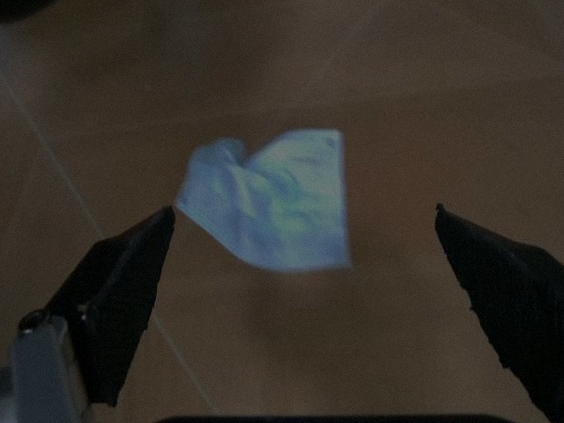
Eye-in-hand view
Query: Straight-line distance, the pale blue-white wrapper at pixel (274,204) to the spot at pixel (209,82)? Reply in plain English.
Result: Estimated: 6.3 inches.
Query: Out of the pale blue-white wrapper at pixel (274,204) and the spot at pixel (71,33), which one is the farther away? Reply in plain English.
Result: The spot at pixel (71,33), I'd say.
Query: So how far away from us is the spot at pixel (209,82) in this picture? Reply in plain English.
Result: Estimated at 14.0 inches.
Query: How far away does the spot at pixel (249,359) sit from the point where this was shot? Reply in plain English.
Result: About 9.2 inches from the camera.
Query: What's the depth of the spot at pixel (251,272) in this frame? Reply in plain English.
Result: Close to 10.3 inches.
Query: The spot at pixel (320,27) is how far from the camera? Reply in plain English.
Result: 14.7 inches from the camera.
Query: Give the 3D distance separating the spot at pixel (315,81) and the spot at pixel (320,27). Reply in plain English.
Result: approx 2.7 inches
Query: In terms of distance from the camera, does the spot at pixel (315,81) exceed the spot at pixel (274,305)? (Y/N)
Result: Y
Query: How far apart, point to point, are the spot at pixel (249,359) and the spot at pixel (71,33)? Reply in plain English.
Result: It's about 17.2 inches.
